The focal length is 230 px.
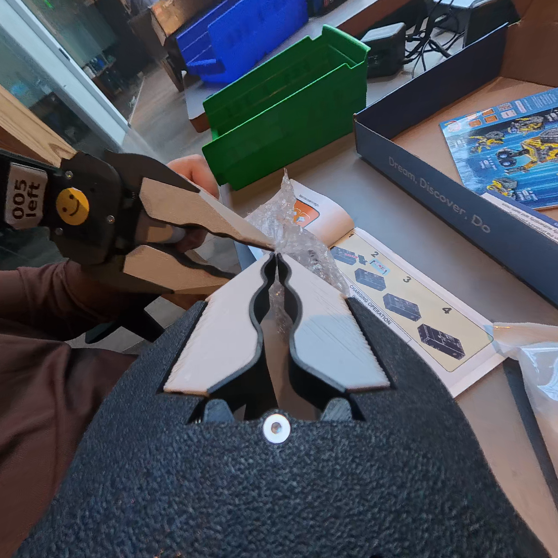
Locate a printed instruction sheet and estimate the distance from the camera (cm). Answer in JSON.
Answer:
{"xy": [407, 302], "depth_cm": 23.6}

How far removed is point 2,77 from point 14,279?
451.0cm

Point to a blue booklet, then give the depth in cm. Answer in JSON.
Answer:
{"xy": [507, 151], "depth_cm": 27.3}

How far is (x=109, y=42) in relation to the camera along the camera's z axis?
4775 mm

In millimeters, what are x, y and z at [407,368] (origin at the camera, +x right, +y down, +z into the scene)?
(38, 27, 69)

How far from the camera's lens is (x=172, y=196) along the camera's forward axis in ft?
0.513

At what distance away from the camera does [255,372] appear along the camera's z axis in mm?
71

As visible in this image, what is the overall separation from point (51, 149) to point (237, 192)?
0.561 metres

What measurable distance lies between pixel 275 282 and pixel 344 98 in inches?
14.63

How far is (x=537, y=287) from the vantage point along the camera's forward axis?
0.197m

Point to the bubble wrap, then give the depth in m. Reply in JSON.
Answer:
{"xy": [286, 229], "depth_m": 0.154}

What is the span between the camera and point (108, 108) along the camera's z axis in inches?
157.45

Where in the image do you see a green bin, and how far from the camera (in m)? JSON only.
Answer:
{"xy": [286, 114], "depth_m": 0.366}

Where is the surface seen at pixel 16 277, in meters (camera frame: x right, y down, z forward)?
(-0.359, -0.001, 0.321)

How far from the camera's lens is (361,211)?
1.048 ft

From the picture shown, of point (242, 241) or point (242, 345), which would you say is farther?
point (242, 241)

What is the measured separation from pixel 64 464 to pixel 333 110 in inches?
21.64

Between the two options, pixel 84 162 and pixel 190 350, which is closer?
pixel 190 350

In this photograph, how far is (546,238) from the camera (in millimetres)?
169

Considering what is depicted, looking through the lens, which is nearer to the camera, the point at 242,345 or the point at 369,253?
the point at 242,345

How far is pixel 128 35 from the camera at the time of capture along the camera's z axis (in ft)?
16.113

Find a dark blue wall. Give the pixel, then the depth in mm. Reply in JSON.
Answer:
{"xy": [452, 205], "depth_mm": 239}
